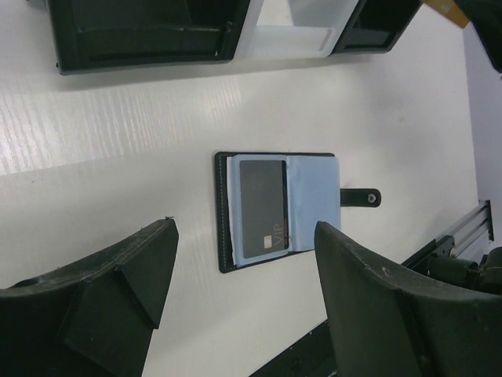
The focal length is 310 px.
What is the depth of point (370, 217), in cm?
39.8
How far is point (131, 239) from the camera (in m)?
0.111
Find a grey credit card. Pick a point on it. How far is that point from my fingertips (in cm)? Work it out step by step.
Where the fingertips would meet: pixel (244, 225), depth ≈ 15.0 cm
Grey credit card: pixel (263, 188), depth ≈ 28.1 cm
Ahead = object depth - fingertip depth = 28.1 - 15.0 = 13.1 cm
Right of the fingertips ≈ 1.3 cm
Down from the fingertips ≈ -1.9 cm
Distance = √(ahead² + right² + down²) = √(13.1² + 1.3² + (-1.9)²) = 13.3 cm
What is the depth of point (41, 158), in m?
0.188
